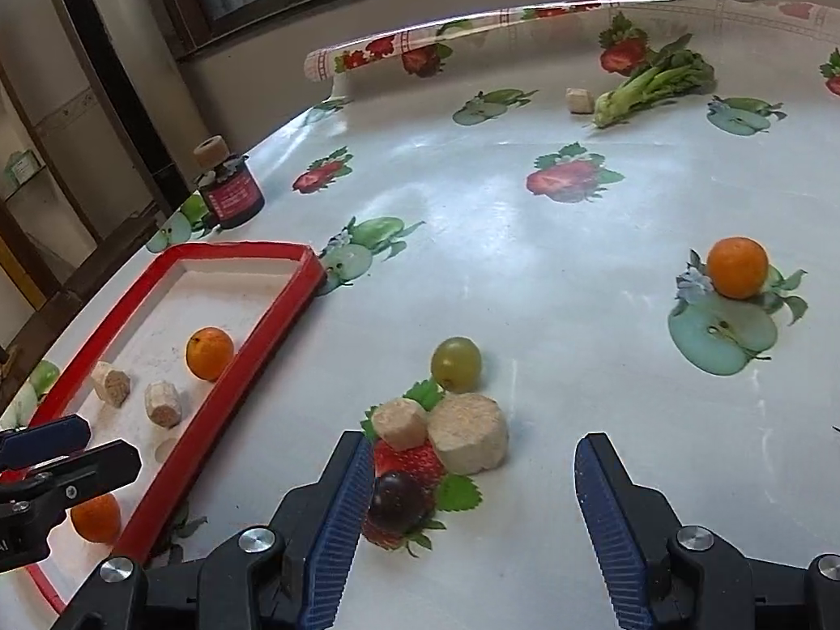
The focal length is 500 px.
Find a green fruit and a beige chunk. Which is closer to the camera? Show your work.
Green fruit: at (456, 363), depth ≈ 24.5 cm
Beige chunk: at (465, 428), depth ≈ 20.8 cm
Comparison: 20.8 < 24.5
Answer: beige chunk
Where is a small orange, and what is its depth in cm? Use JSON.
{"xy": [735, 260], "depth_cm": 23.8}
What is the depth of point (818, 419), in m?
0.19
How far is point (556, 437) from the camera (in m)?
0.23
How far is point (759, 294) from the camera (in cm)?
24.9
